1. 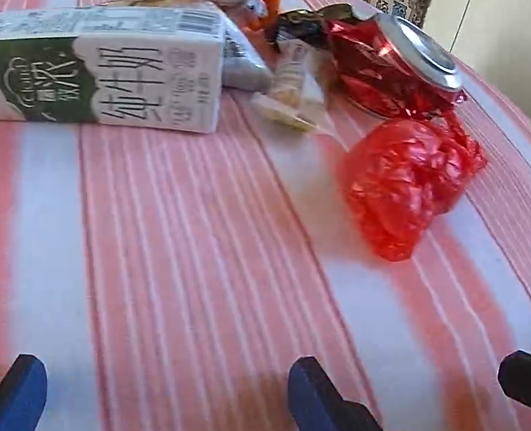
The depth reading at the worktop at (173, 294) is 13.2 centimetres.
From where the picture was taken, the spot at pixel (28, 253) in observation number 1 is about 12.8 centimetres away.
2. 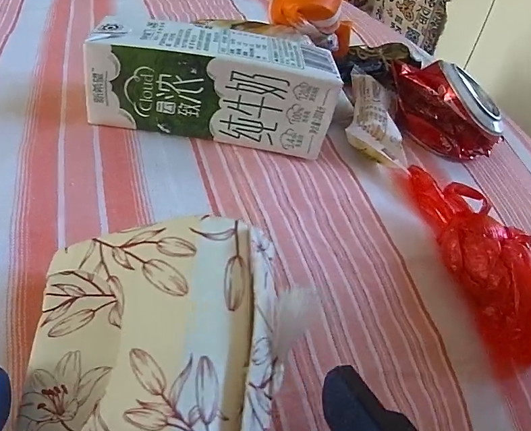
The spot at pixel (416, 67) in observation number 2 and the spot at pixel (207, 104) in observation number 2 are 17.8 centimetres apart.
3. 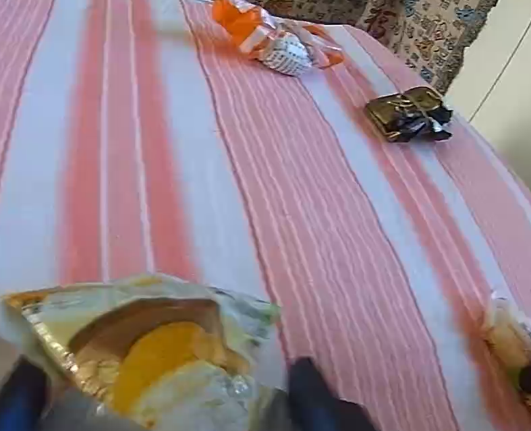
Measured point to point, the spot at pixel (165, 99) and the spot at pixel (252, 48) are 8.9 centimetres apart.
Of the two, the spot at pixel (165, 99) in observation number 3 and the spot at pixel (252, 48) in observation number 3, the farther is the spot at pixel (252, 48) in observation number 3.
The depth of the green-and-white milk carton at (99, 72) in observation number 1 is 16.0 centimetres.
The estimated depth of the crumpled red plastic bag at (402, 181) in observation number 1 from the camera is 15.3 centimetres.
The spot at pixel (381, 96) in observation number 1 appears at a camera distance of 23.6 centimetres.
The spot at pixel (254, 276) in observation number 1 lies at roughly 14.5 centimetres from the camera.
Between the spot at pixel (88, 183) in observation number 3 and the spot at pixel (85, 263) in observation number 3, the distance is 4.2 centimetres.
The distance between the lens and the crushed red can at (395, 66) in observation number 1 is 21.6 centimetres.
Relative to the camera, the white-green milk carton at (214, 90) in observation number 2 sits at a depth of 18.3 centimetres.
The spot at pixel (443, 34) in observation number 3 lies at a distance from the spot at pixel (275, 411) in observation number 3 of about 106.4 centimetres.
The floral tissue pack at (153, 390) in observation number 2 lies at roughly 8.0 centimetres from the camera.
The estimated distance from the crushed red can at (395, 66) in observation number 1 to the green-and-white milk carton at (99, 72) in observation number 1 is 15.6 centimetres.
